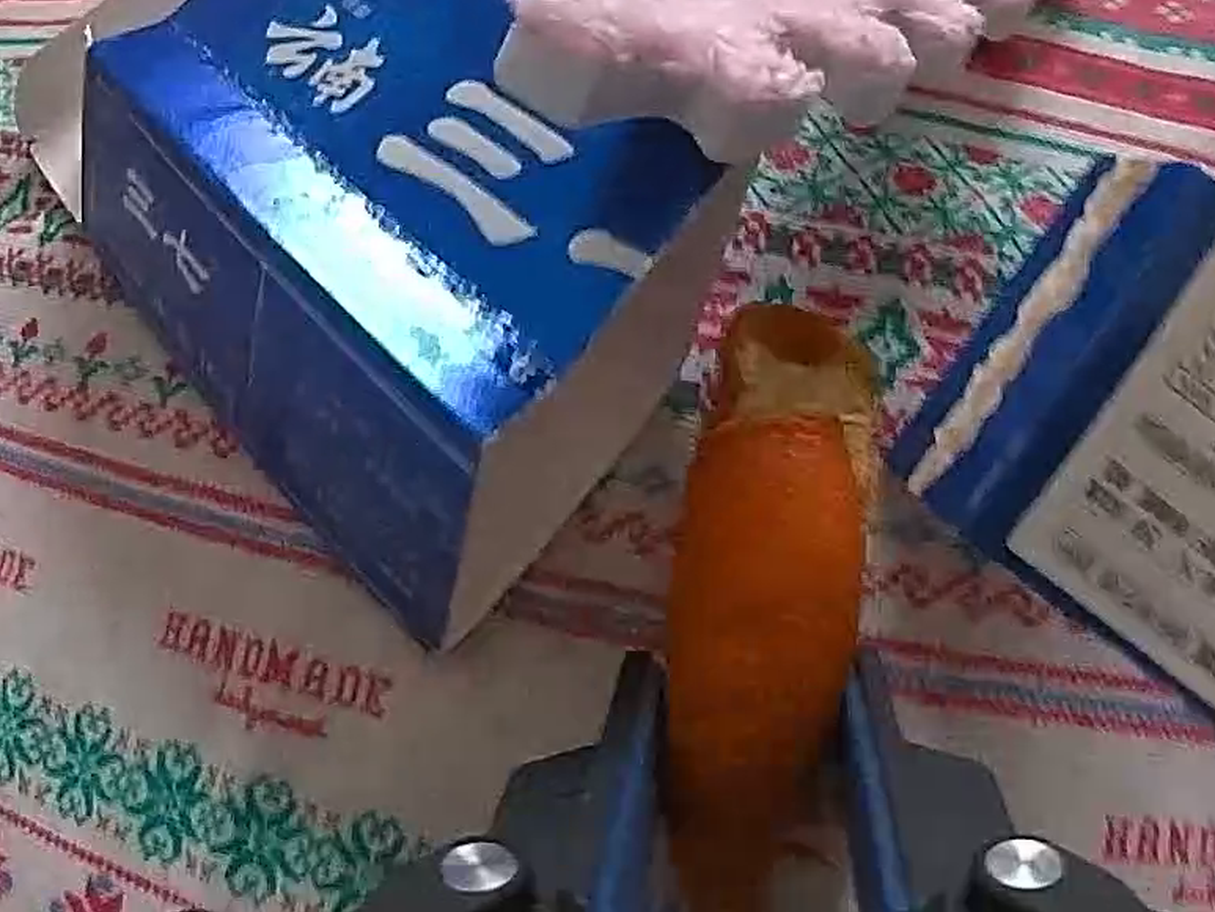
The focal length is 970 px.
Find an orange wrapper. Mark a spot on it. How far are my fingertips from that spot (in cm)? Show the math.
Where the fingertips would meet: pixel (749, 700), depth ≈ 13.1 cm
Orange wrapper: pixel (783, 466), depth ≈ 11.7 cm
Forward = object depth - fingertip depth = 11.7 - 13.1 = -1.4 cm
Right of the fingertips ≈ 0.4 cm
Down from the fingertips ≈ -3.3 cm
Distance = sqrt(forward^2 + right^2 + down^2) = sqrt((-1.4)^2 + 0.4^2 + (-3.3)^2) = 3.6 cm
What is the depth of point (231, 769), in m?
0.119
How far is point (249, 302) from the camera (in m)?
0.116
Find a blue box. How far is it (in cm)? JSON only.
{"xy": [1193, 437], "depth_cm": 11.1}
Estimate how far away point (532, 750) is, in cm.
12.3
